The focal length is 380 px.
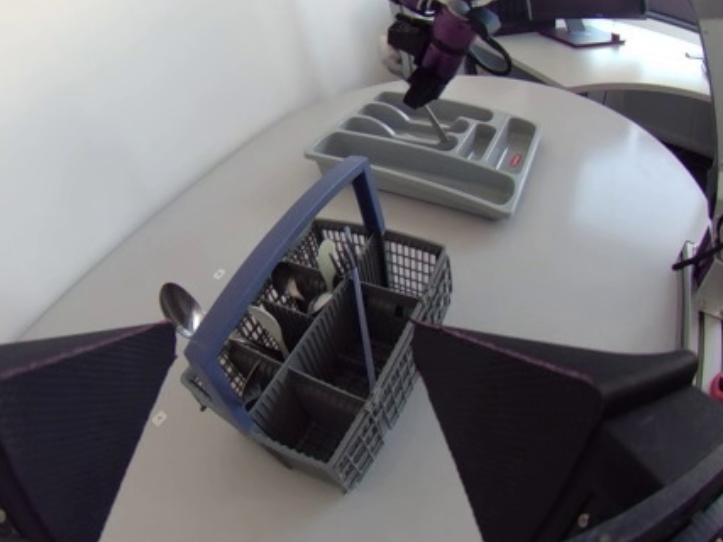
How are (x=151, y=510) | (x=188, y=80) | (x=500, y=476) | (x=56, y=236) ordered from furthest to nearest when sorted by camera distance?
1. (x=188, y=80)
2. (x=56, y=236)
3. (x=151, y=510)
4. (x=500, y=476)

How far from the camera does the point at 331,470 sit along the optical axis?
0.770 ft

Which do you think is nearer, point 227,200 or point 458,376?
point 458,376

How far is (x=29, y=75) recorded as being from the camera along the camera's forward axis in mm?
382

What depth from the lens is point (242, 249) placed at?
0.57 metres

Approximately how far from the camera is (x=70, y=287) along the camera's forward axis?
57.4 cm

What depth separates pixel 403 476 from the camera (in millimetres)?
322

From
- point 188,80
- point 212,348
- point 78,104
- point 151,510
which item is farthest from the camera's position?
point 188,80

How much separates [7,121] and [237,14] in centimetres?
54.5

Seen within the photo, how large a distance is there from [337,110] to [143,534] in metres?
0.90

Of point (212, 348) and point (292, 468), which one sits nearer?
point (212, 348)

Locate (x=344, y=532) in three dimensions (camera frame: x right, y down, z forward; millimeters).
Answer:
(-4, 238, 290)

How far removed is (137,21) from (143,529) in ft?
2.61

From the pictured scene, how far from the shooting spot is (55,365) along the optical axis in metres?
0.05

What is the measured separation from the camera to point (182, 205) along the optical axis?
0.69m

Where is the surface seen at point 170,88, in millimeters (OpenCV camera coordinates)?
(-368, -358, 624)

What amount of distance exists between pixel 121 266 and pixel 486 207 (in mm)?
611

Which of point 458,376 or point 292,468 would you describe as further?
point 292,468

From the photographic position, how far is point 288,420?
306mm

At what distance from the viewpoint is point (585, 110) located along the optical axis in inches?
28.07

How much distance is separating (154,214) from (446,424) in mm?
755

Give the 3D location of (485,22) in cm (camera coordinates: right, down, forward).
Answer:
(15.2, -26.8, 35.1)

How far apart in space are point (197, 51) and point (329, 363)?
67.8cm
